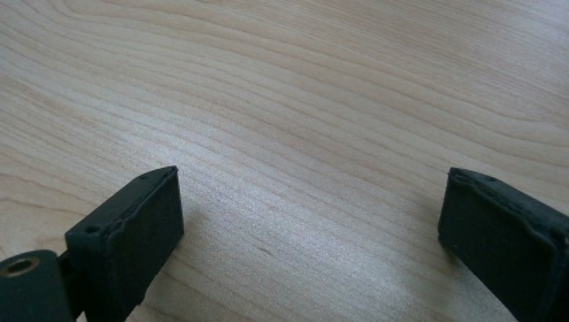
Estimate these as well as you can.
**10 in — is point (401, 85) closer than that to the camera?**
yep

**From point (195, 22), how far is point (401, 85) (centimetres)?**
10.6 cm

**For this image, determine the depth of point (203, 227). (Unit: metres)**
0.103 m

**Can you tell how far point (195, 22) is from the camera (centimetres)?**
14.8 cm

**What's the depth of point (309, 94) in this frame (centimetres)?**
12.7 cm

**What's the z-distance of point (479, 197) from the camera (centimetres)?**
6.9 cm

